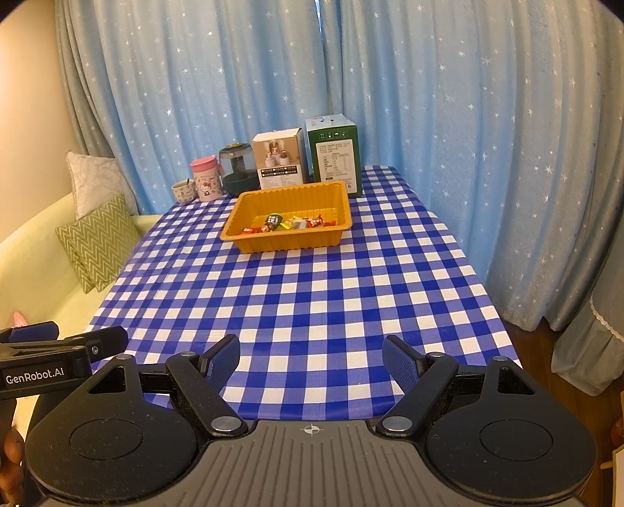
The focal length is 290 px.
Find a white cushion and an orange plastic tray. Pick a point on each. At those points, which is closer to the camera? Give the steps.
White cushion: pixel (98, 180), depth ≈ 120.7 cm
Orange plastic tray: pixel (326, 199), depth ≈ 72.9 cm
Compare the depths: 72.9 < 120.7
Closer to the camera: orange plastic tray
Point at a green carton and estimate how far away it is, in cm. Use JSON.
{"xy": [332, 136], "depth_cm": 68.3}
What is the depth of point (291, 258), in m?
0.602
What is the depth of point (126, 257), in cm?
129.6
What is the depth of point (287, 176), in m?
0.834
